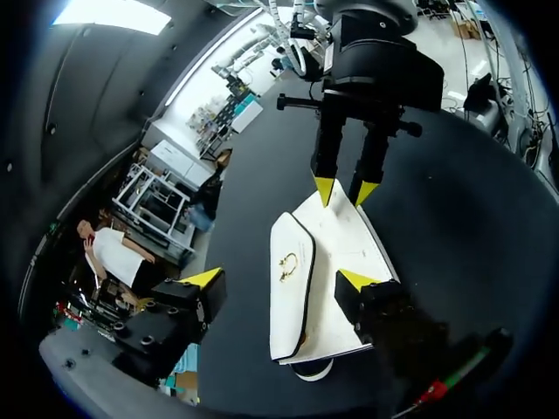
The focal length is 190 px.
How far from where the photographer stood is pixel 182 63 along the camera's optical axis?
3481 mm

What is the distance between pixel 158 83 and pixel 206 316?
613.6cm

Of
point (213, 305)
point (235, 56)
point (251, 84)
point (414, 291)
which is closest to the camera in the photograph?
point (213, 305)

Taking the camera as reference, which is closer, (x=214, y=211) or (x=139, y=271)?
(x=139, y=271)

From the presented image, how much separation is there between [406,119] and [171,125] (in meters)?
6.393

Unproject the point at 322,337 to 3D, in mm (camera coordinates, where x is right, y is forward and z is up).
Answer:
(37, 126, -110)

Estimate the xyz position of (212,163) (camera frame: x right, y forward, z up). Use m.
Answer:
(-2.047, 5.323, 1.358)

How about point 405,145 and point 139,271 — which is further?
point 139,271

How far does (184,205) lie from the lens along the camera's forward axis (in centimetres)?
381.8

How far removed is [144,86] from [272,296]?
617.5cm

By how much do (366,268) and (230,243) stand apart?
1.334ft

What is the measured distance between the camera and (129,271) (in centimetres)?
140.6

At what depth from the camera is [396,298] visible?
0.209ft

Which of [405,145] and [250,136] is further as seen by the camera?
[250,136]

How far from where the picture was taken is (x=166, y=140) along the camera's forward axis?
14.689ft

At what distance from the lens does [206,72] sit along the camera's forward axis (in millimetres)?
4060

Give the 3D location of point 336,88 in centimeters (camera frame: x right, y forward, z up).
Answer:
(4.7, 12.4, 9.8)

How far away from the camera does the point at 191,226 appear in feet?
12.368

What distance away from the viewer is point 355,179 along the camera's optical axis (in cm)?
18.5

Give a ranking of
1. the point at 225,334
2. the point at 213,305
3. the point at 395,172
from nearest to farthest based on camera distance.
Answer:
the point at 213,305, the point at 395,172, the point at 225,334

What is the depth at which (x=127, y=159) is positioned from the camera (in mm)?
3508

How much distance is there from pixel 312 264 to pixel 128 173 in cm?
461.3

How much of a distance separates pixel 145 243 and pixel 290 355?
11.536 ft
